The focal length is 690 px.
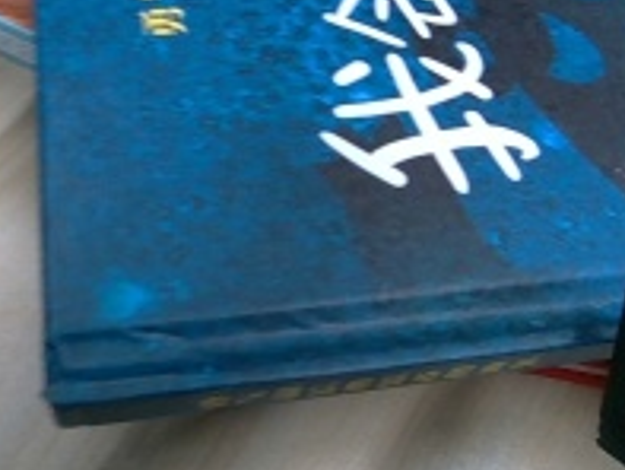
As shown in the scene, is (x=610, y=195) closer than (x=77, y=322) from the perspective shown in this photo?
No

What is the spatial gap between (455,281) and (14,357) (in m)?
0.09

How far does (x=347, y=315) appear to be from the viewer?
0.10 meters

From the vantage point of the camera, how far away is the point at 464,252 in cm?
9.8

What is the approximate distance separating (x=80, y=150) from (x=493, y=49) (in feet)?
0.24

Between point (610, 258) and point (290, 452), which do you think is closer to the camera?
point (610, 258)

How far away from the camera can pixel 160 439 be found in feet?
0.41

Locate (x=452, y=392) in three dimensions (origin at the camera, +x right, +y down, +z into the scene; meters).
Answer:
(0.027, 0.031, 0.140)

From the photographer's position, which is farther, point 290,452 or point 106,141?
point 290,452

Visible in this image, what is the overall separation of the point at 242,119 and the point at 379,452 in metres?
0.07

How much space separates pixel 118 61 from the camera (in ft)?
0.34

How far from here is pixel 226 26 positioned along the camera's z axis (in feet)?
0.38

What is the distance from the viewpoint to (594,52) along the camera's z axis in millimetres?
133

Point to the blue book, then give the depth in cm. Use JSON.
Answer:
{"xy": [360, 112], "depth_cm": 10.8}

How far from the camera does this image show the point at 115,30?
10.9cm

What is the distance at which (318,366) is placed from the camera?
0.314 ft

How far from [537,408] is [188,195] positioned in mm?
83

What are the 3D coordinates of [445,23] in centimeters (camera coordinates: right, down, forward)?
(2.3, -3.8, 13.0)
